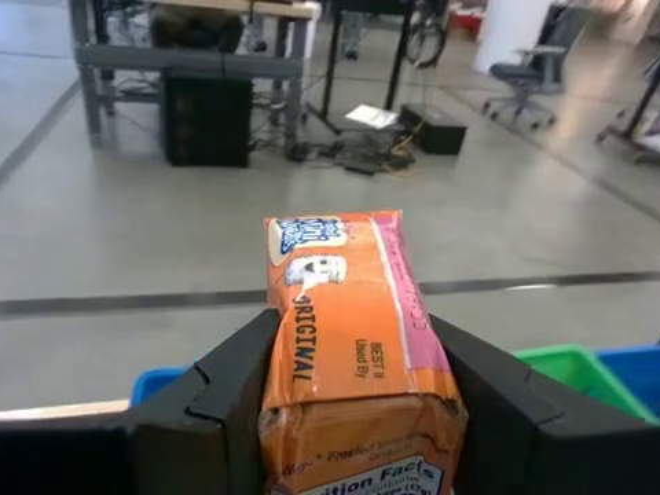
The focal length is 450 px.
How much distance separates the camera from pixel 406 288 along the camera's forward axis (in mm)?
94

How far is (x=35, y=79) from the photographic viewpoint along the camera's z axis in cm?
327.3

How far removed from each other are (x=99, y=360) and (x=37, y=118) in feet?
7.100

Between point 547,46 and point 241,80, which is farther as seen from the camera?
point 547,46

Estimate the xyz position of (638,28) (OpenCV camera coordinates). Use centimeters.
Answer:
(302.4, -215.3, 450.6)

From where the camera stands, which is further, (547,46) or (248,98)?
(547,46)

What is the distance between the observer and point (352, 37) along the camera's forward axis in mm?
4789

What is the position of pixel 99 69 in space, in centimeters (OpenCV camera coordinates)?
(-129.4, -100.0, 242.9)

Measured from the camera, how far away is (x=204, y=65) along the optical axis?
2.291 m

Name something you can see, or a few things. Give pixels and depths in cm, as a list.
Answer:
- orange-and-pink packet (345, 330): 8.4 cm

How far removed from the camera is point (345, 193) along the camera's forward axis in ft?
7.995

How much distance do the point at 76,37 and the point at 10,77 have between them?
146.5 cm

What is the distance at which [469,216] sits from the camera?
240.2 centimetres

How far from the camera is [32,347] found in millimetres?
1268

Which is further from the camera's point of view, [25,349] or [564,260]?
[564,260]

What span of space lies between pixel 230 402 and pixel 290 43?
2832 millimetres

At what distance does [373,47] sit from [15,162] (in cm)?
407.2

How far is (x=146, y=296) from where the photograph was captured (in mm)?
1526
